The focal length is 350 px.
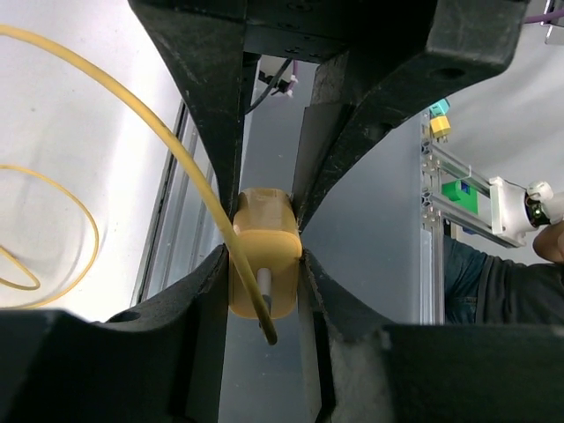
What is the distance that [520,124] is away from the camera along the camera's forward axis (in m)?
1.201

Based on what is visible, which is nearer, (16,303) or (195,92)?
(195,92)

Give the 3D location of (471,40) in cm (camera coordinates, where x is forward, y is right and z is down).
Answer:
(6.5, 3.7, -3.3)

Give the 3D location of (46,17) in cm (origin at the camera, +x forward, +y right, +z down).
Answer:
(36.2, -24.8, -20.8)

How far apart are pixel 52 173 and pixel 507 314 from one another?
1022 millimetres

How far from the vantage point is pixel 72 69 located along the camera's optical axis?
36.8 cm

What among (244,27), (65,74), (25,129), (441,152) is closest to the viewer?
(244,27)

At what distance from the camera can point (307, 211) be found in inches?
5.82

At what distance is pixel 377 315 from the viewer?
0.079 m

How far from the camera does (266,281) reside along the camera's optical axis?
10.2cm

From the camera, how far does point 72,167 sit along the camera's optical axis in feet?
1.152

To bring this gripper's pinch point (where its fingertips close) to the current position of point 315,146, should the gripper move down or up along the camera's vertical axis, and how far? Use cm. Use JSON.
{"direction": "up", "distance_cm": 4.2}

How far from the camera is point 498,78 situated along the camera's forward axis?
1.042 meters

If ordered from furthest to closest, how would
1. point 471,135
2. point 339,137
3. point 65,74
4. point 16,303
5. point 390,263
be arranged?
point 471,135 > point 390,263 > point 65,74 > point 16,303 > point 339,137

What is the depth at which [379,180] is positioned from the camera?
2.126ft

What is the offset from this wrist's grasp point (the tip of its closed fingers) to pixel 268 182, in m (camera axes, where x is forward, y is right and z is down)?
(0.342, -0.012, -0.062)

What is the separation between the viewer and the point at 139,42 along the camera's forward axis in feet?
1.370

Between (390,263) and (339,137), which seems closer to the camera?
(339,137)

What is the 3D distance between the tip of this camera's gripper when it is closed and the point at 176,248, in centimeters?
27.6

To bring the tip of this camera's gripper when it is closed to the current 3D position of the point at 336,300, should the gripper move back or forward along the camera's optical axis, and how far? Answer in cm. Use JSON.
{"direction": "back", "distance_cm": 6.1}

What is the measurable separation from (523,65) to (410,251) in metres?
0.739

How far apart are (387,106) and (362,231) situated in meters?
0.517

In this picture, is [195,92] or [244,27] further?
[195,92]

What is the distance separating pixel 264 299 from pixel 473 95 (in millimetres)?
1286

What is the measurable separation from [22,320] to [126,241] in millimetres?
364

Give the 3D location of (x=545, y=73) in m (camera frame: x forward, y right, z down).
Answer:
(0.987, 0.764, -0.405)

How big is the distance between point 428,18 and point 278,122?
1.541 ft
